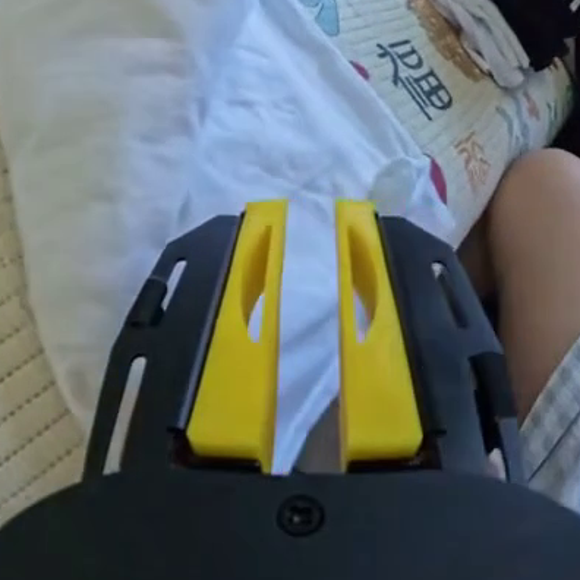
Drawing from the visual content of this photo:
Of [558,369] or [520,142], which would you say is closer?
[558,369]

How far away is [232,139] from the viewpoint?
259mm

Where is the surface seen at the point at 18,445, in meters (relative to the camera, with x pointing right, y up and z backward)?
(-0.129, -0.082, -0.172)

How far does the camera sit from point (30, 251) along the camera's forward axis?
0.571 feet

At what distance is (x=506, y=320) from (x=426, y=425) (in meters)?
0.42

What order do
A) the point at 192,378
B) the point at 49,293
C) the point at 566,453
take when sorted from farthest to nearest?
the point at 566,453 > the point at 49,293 > the point at 192,378

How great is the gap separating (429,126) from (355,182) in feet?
0.47

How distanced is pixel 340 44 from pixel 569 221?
316mm

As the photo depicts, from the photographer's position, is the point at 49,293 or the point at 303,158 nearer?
the point at 49,293

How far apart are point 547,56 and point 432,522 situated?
2.060 ft

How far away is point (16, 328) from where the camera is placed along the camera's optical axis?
0.598 ft

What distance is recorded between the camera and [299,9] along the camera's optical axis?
31.8cm

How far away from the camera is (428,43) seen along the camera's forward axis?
0.42 metres

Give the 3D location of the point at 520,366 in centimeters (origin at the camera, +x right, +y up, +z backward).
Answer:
(23.5, -8.9, -39.1)

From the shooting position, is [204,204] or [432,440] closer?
[432,440]

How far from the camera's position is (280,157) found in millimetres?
276

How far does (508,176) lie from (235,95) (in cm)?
37.9

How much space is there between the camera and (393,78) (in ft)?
1.21

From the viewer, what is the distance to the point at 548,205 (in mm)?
413

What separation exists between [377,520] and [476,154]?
1.506 ft

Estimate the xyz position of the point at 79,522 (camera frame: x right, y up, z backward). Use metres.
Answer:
(-0.030, -0.035, -0.053)

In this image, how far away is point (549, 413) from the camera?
329 mm

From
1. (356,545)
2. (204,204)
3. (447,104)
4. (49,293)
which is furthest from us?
(447,104)
